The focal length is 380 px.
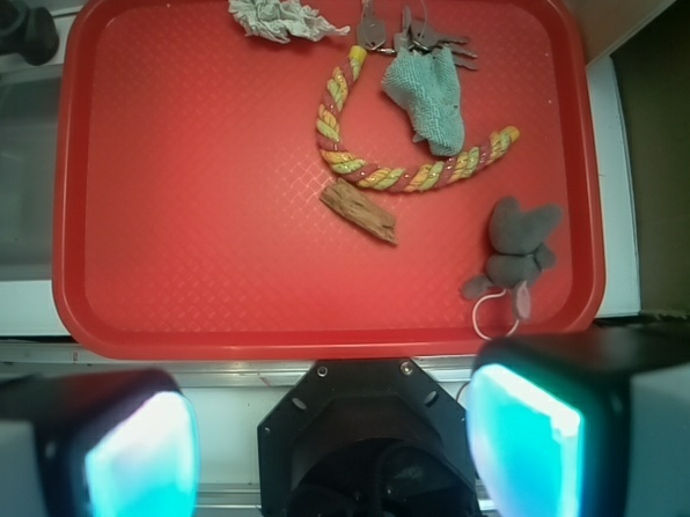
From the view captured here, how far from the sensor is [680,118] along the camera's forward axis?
0.257 metres

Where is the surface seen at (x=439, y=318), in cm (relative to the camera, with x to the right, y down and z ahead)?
(7.0, 4.5, 28.6)

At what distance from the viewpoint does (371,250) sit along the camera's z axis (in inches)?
11.27

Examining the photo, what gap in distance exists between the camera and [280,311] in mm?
280

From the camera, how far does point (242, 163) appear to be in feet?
0.935

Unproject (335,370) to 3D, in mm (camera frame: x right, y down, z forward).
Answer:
(-7, 80, 270)

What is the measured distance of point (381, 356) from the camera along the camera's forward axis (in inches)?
10.73

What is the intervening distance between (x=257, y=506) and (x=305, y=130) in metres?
0.285

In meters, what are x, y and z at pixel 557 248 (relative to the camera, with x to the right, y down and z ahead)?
(0.167, -0.008, 0.298)

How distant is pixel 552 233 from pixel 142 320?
32.1cm

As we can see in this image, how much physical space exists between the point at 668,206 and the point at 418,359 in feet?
0.732

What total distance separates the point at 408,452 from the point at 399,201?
172 millimetres

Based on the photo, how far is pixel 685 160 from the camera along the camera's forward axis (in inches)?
10.11

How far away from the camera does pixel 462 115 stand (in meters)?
0.298

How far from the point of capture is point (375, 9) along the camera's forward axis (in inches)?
11.74

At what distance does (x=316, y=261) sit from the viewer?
284 millimetres

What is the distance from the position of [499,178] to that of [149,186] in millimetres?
268

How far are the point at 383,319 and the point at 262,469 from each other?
13.8 cm
